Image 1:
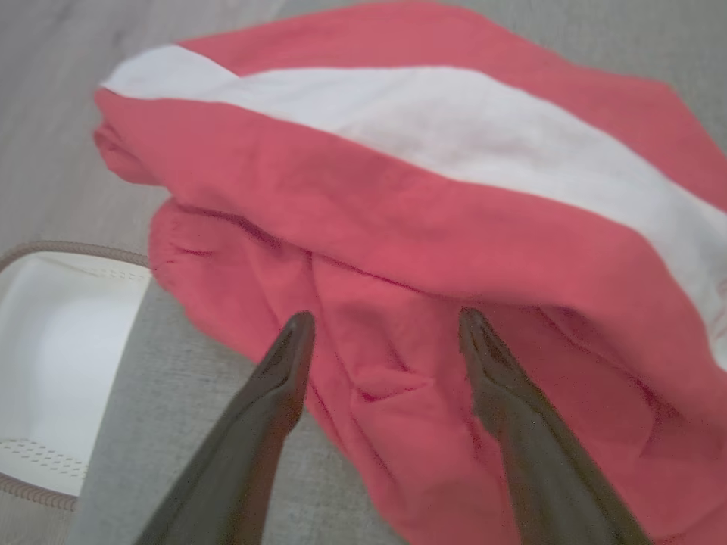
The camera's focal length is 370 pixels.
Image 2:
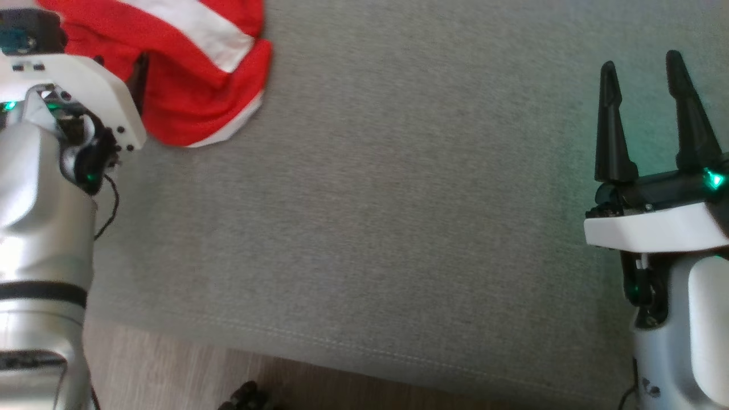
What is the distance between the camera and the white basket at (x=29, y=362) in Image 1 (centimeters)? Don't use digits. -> forty-two centimetres
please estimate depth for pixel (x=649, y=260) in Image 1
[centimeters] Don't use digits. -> nine centimetres
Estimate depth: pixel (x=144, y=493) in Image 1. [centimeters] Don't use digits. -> fourteen centimetres
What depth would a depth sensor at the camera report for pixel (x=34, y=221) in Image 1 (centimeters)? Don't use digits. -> sixty-three centimetres
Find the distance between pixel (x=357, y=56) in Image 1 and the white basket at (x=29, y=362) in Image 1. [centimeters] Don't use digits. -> forty-nine centimetres
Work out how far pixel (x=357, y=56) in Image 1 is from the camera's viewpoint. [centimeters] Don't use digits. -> seventeen centimetres
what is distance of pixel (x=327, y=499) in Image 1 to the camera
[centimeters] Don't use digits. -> twelve centimetres
